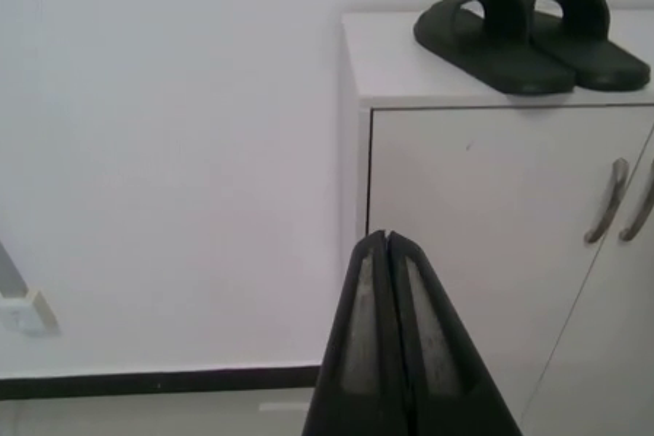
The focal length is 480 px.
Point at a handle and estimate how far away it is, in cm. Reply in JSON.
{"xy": [619, 166], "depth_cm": 46.4}
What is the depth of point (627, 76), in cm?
41.7
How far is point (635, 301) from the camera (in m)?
0.604
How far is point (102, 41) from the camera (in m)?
0.628
